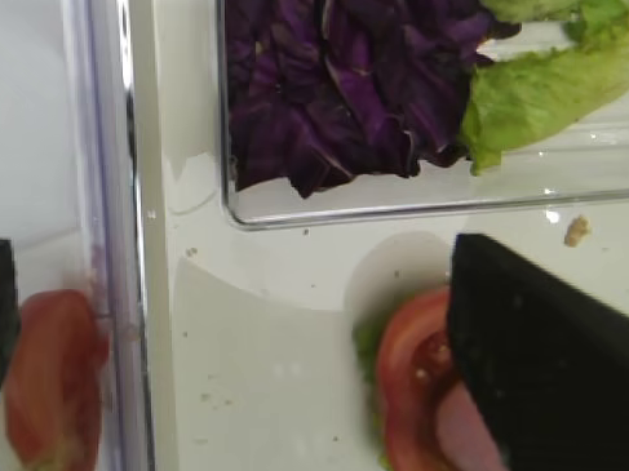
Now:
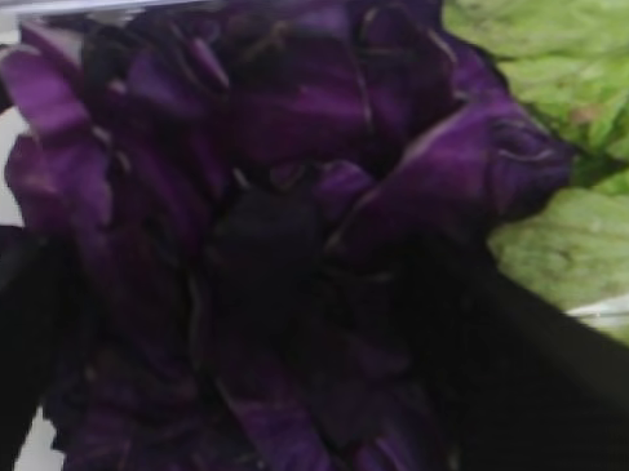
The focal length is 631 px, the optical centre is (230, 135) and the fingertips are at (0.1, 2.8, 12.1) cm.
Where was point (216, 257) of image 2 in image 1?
out of view
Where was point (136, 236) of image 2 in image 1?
out of view
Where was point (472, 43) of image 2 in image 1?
out of view
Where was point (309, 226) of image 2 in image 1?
out of view
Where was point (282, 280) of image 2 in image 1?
out of view
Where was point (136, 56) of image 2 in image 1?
out of view
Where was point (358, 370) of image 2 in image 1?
[407, 52]
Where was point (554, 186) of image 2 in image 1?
out of view
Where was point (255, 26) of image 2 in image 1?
out of view
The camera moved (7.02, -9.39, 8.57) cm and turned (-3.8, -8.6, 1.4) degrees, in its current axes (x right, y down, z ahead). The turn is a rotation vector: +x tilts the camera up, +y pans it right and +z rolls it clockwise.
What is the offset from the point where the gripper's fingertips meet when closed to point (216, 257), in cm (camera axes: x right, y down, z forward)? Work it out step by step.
Same point in image 1: out of view, so can't triangulate
Estimated depth ~ 11.9 cm
Right of the camera = (x - centre x) * depth / focal length = (216 - 230) * 11.9 / 631 = -0.3 cm
Down from the camera = (y - centre y) * depth / focal length = (257 - 135) * 11.9 / 631 = 2.3 cm
Offset = (right, down, depth) - fingertips = (-0.3, 2.3, 11.9) - (0.1, 2.8, 12.1) = (-0.4, -0.5, -0.2) cm
Between the fingers? yes
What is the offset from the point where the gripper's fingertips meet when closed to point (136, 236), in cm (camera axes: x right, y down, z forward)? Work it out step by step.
Same point in image 1: out of view, so can't triangulate
Estimated depth ~ 11.8 cm
Right of the camera = (x - centre x) * depth / focal length = (136 - 230) * 11.8 / 631 = -1.8 cm
Down from the camera = (y - centre y) * depth / focal length = (236 - 135) * 11.8 / 631 = 1.9 cm
Offset = (right, down, depth) - fingertips = (-1.8, 1.9, 11.8) - (0.1, 2.8, 12.1) = (-1.9, -0.9, -0.3) cm
Between the fingers? yes
